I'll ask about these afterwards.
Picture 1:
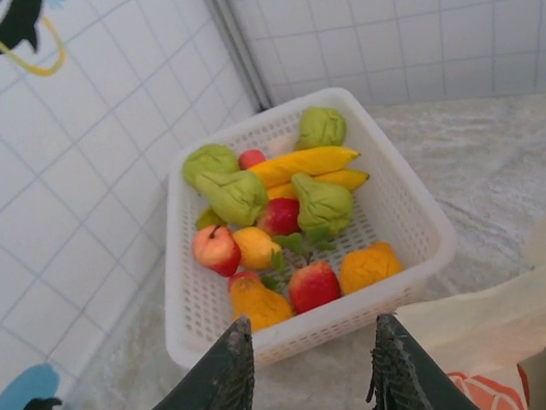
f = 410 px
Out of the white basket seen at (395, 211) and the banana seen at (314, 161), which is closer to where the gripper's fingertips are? white basket
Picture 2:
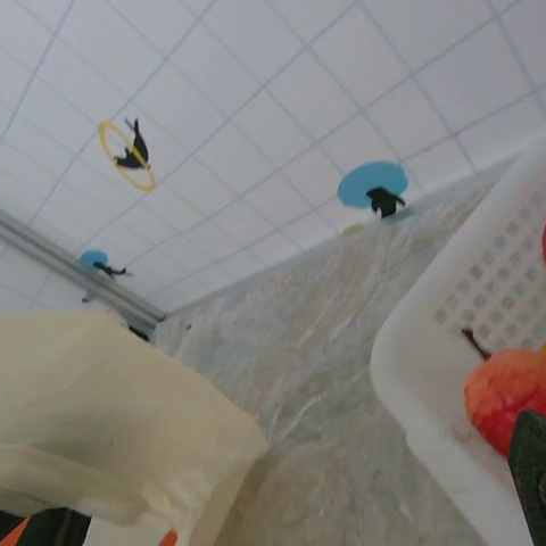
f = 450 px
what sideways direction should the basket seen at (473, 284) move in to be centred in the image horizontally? left
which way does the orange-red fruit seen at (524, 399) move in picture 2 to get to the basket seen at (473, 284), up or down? up
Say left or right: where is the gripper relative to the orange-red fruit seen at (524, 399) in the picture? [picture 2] left
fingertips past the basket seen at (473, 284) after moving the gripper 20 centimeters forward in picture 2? yep
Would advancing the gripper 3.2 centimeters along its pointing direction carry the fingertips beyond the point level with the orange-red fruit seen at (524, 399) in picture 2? nope
